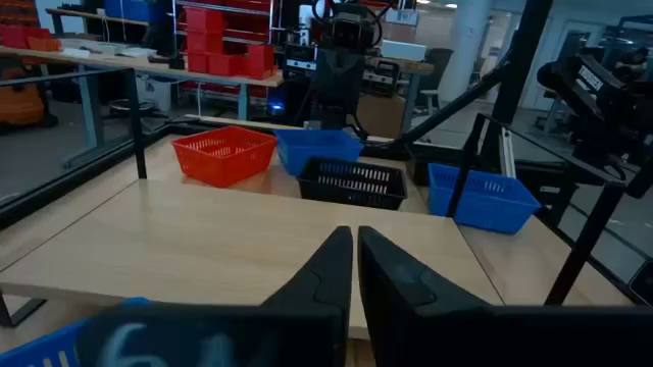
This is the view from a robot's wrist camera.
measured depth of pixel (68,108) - 3.63 metres
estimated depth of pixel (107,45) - 2.74 metres
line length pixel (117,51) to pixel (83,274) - 2.94 metres
